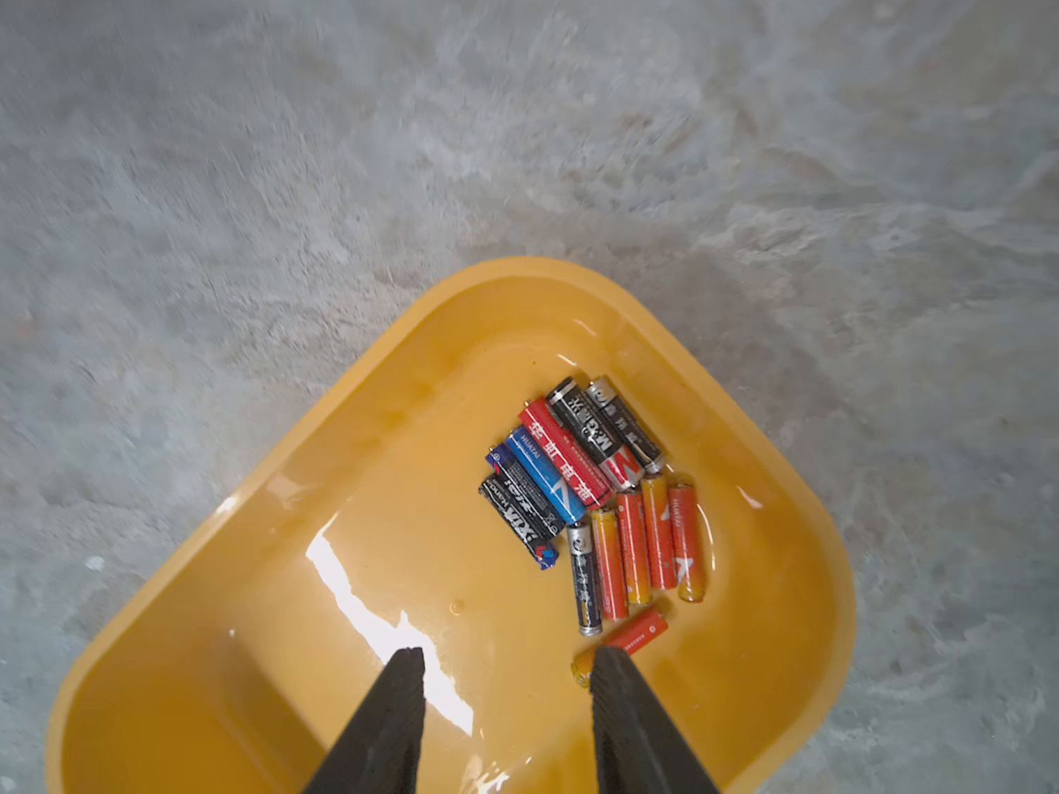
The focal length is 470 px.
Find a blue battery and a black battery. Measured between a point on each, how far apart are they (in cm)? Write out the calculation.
Blue battery: pixel (535, 460), depth ≈ 19.7 cm
Black battery: pixel (581, 530), depth ≈ 19.8 cm
Offset in the image plane ≈ 3.4 cm
Depth offset = 19.8 - 19.7 = 0.1 cm
Straight-line distance = √(offset in the image plane² + depth offset²) = √(3.4² + 0.1²) = 3.4 cm
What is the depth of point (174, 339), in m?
0.228
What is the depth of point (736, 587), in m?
0.190
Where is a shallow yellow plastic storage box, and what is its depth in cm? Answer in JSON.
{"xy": [357, 557], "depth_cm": 21.4}
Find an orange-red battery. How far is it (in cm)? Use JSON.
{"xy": [688, 559], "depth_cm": 19.2}
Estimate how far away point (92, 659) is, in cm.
15.3
